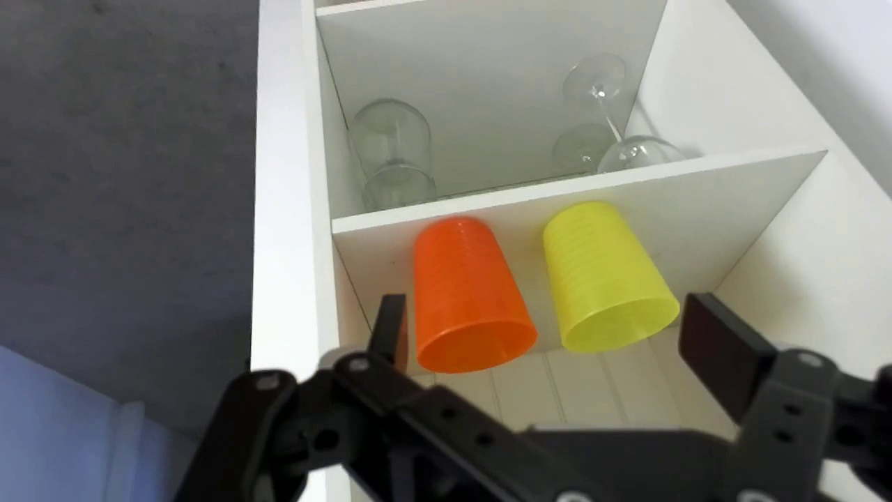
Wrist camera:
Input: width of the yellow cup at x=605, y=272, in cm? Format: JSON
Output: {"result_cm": 6.8}
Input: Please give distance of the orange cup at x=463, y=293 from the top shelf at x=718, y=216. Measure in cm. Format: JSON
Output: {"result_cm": 23.5}
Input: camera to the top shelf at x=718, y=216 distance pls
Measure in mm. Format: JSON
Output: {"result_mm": 409}
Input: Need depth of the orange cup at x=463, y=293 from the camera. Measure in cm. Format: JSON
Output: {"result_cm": 30.9}
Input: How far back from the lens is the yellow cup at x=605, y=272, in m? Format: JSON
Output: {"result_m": 0.326}
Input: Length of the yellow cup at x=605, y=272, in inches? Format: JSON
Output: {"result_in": 4.1}
